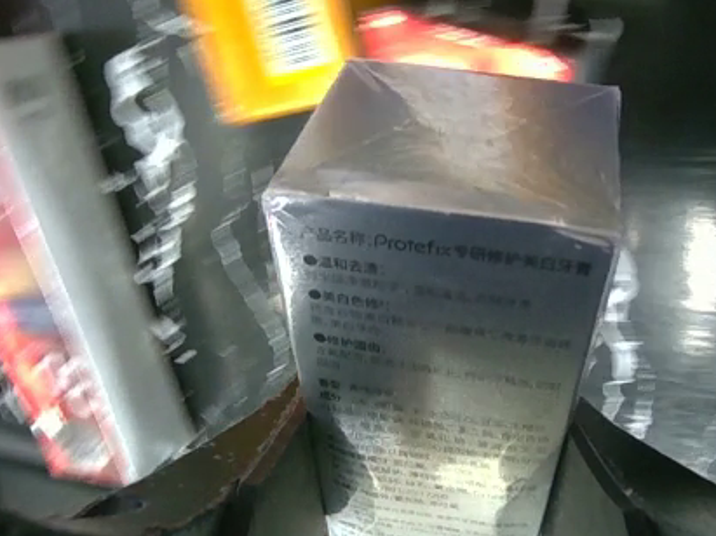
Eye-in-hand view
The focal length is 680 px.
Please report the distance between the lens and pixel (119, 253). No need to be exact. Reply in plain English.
Pixel (119, 253) sits about 12 in away.
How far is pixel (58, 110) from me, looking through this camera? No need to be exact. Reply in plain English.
11 in.
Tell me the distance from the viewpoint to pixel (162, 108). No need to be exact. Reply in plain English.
The camera is 11 in from pixel (162, 108).
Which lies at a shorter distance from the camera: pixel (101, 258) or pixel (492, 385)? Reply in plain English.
It looks like pixel (492, 385) is nearer.
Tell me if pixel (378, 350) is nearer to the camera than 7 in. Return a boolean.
true
